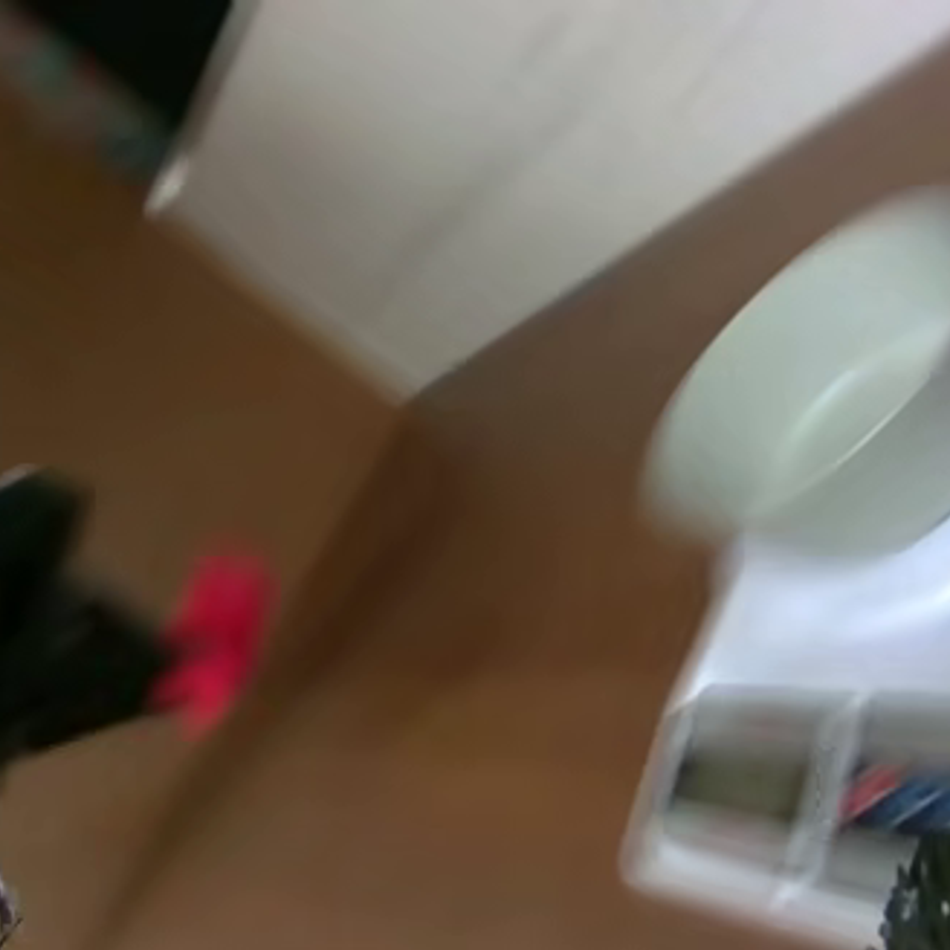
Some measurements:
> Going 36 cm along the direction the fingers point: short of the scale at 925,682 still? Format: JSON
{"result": false}
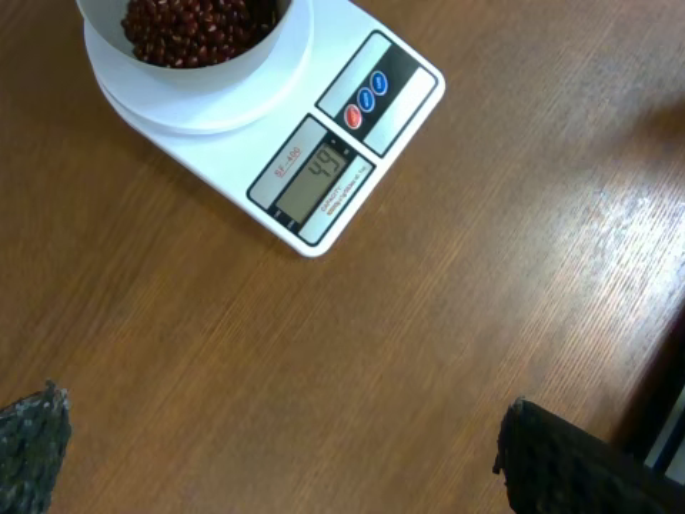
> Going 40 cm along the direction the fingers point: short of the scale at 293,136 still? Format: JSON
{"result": false}
